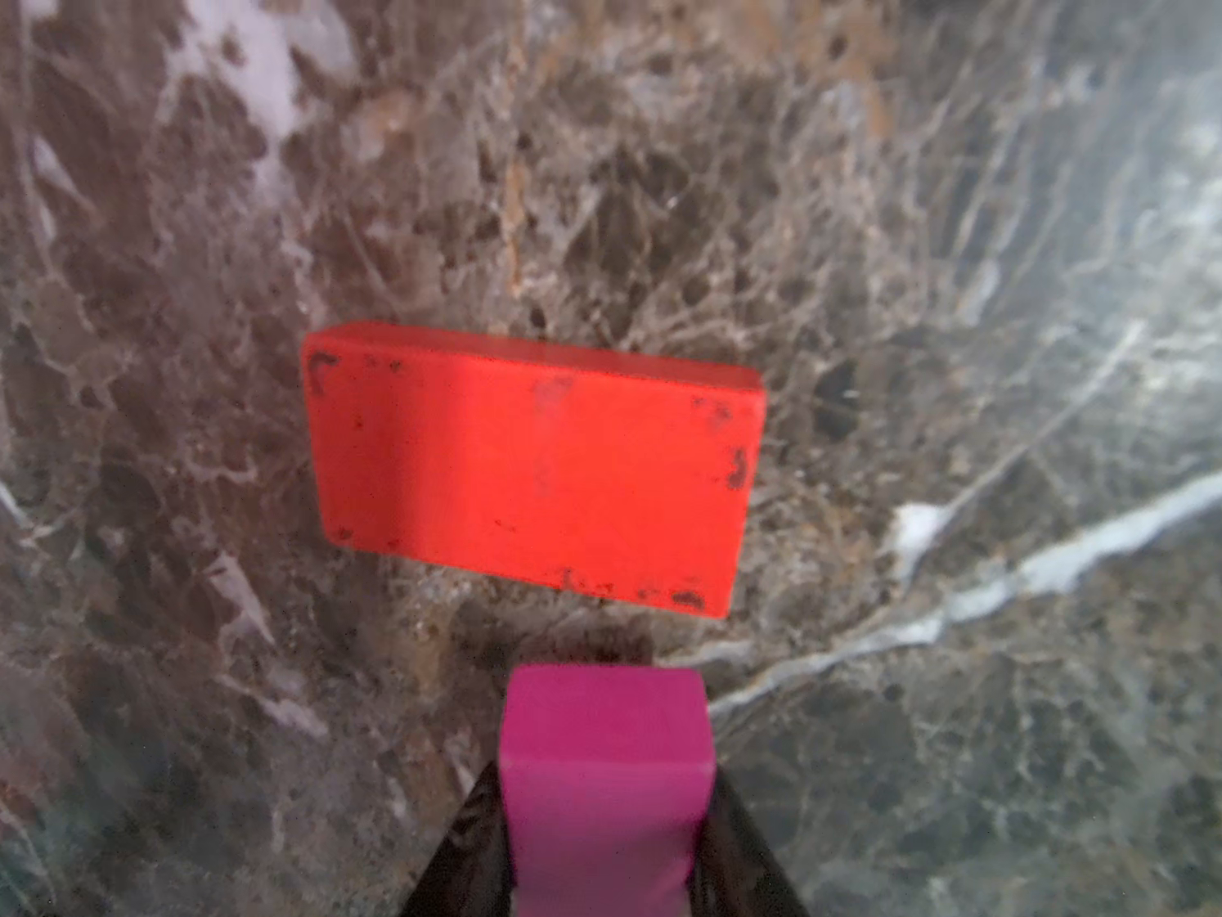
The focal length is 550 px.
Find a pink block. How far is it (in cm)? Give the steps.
Position in the image: (608, 744)
Edges: (505, 810), (703, 816)
Apparent size = √((703 − 505)² + (816 − 810)²) = 198 px
Physical size ≈ 2.8 cm
Distance = focal length × physical size / apparent size = 550 × 2.8 / 198 = 7.8 cm
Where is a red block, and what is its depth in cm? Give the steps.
Position in the image: (549, 465)
Edges: (309, 418), (748, 496)
Apparent size = √((748 − 309)² + (496 − 418)²) = 446 px
Physical size ≈ 6.0 cm
Distance = focal length × physical size / apparent size = 550 × 6.0 / 446 = 7.4 cm
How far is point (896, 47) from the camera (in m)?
0.061
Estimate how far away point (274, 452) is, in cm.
9.9
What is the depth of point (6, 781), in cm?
16.2
